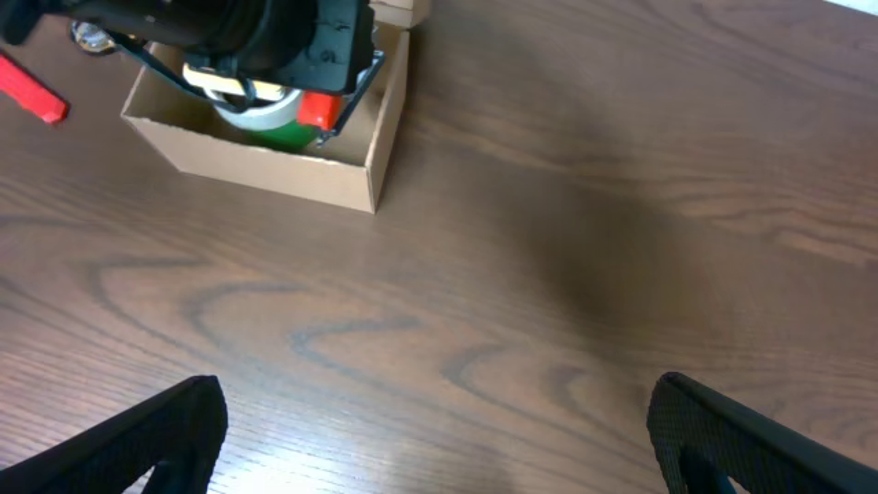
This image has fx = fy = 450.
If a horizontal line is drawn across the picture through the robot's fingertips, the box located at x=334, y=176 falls above it.
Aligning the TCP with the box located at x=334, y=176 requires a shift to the left.
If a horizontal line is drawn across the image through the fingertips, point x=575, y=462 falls below it.
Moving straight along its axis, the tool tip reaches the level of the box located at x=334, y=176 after 27 cm.
